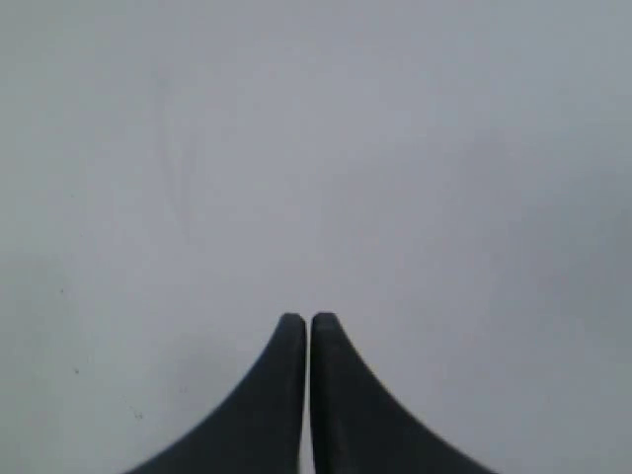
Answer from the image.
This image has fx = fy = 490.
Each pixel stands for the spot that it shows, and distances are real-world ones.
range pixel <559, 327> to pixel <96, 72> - 37.8 cm
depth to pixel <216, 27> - 37.6 cm
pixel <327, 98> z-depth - 34.6 cm
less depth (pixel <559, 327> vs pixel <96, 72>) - pixel <559, 327>
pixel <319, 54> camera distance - 35.4 cm
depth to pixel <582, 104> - 31.0 cm
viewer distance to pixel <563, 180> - 30.4 cm
